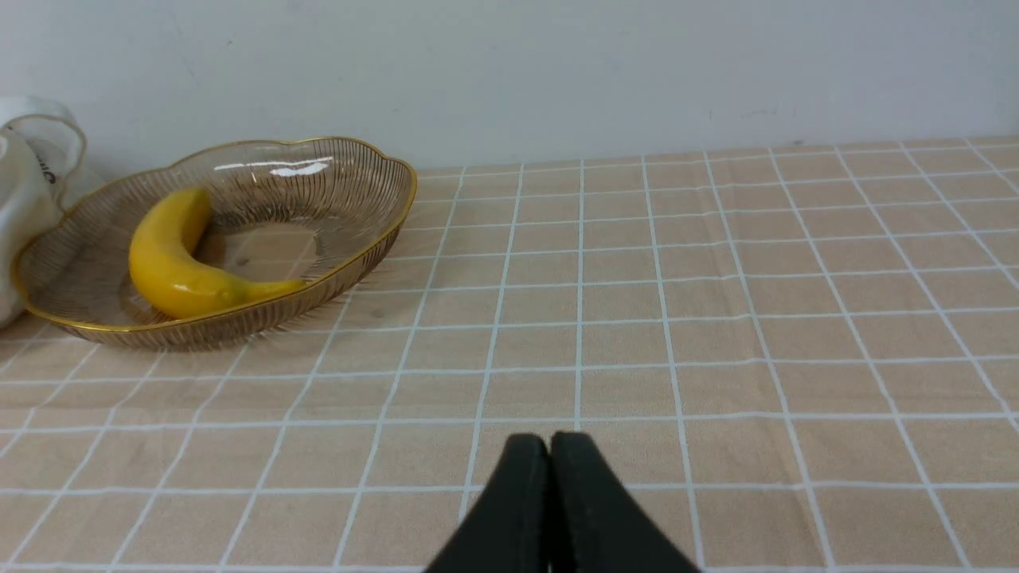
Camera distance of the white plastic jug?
The camera is 48.7 centimetres from the white plastic jug.

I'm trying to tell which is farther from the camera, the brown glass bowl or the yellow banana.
The brown glass bowl is further.

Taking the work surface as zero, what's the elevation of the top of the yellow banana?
It reaches 5.1 centimetres.

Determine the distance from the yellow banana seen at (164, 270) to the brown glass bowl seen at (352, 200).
Close to 15.4 centimetres.

